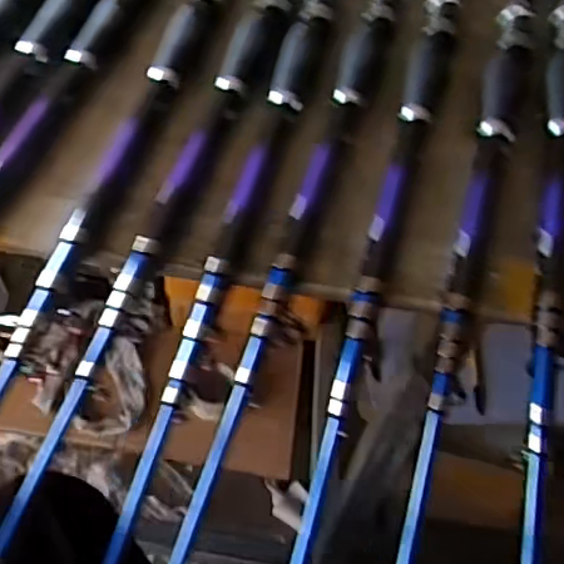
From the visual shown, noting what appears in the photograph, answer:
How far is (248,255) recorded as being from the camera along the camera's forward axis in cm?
43.3

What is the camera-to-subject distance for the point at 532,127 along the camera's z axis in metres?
0.523

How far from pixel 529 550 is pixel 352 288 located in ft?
0.530

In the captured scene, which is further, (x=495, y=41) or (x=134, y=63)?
(x=495, y=41)

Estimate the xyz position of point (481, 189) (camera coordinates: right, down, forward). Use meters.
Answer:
(0.129, -0.060, 0.472)

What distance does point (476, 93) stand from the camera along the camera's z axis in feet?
1.781

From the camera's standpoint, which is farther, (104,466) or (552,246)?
(104,466)

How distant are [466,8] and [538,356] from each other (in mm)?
353

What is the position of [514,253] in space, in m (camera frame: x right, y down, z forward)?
(0.146, -0.018, 0.460)

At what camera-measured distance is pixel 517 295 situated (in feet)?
1.446

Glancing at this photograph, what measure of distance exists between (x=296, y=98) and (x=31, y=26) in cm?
21.4

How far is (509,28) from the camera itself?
0.595 meters

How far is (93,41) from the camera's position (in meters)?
0.527

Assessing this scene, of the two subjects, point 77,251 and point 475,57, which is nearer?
point 77,251

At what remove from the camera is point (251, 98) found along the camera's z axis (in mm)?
507

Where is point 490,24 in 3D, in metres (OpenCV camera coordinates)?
(0.170, -0.212, 0.601)

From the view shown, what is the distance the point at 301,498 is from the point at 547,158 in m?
0.706

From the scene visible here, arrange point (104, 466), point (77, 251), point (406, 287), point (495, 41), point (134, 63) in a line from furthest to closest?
point (104, 466) → point (495, 41) → point (134, 63) → point (406, 287) → point (77, 251)

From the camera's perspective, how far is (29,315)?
1.225 ft

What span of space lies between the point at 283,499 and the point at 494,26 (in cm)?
74.8

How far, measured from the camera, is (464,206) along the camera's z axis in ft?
1.531

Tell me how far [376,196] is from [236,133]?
10.8 centimetres

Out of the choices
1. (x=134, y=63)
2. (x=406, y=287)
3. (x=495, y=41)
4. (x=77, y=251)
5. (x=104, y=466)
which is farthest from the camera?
(x=104, y=466)
